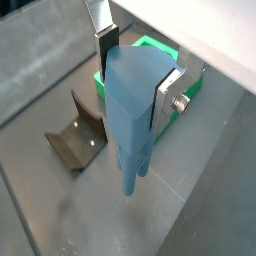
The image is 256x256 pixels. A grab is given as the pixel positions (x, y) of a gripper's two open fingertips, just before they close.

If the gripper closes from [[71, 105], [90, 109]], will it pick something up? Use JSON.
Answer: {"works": false, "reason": "slips"}

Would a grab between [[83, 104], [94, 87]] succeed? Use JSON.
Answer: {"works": false, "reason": "finger_hits_object"}

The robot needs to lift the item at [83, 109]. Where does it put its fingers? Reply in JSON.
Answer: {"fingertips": [[76, 114], [84, 101]]}

